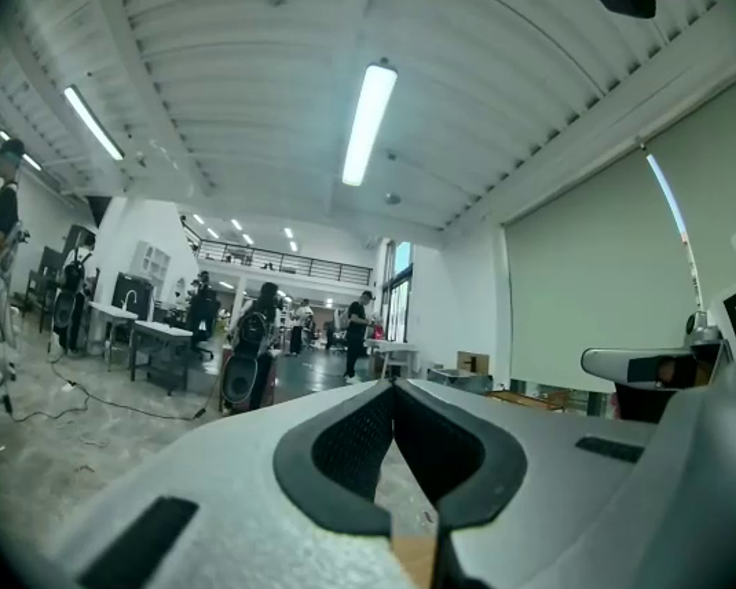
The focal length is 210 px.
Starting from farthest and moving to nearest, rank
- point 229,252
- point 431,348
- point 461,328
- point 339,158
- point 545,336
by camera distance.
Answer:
point 229,252 → point 431,348 → point 461,328 → point 339,158 → point 545,336

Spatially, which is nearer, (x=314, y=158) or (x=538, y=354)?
(x=538, y=354)

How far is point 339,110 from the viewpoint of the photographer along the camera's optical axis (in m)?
1.392

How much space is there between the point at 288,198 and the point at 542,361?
3.650 metres

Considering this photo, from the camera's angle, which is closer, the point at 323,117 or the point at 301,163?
the point at 323,117

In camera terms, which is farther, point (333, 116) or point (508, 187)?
point (508, 187)

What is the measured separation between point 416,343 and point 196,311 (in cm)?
377.4

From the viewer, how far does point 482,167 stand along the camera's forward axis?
1755mm

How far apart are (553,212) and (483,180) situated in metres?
0.837

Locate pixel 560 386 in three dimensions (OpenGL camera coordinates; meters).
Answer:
(1.636, -0.836, -1.320)

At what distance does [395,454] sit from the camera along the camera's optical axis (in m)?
1.693

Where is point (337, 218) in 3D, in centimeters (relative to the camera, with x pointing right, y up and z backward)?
(-45.0, 110.2, -290.8)

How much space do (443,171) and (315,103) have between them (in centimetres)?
143.0

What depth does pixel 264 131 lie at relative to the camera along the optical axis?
5.335 ft

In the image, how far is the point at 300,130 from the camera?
1614mm

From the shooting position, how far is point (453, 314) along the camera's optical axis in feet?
9.114

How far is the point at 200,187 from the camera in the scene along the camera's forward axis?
2.331 meters

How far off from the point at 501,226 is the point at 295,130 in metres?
2.553

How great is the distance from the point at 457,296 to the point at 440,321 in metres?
0.527

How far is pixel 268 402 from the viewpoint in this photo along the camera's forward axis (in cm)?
224.0

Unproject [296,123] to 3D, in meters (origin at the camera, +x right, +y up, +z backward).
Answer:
(-0.693, 1.556, -1.537)

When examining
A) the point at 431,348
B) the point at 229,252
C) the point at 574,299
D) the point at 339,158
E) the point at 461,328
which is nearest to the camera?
the point at 574,299

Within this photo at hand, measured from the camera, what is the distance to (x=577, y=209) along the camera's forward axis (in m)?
1.273
